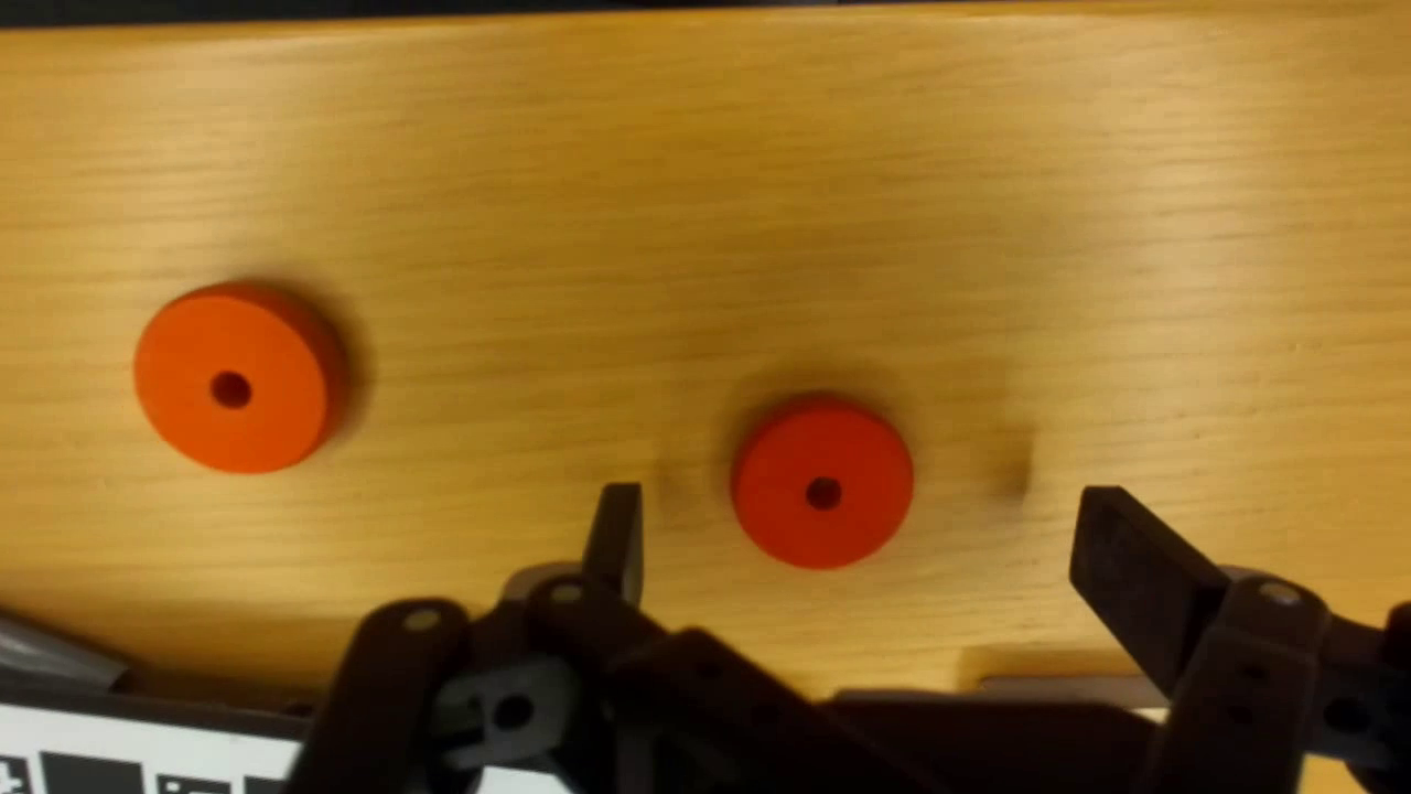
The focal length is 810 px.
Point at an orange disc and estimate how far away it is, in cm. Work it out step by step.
Position in the image: (237, 365)
Edge pixels: (240, 282), (240, 472)
Size in pixels = 472 - 282 = 190 px
Actual size ≈ 3.7 cm
Depth = focal length * actual size / size in pixels = 810 * 3.7 / 190 = 15.8 cm
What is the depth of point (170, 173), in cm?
14.9
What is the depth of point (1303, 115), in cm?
15.2
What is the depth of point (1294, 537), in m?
0.18
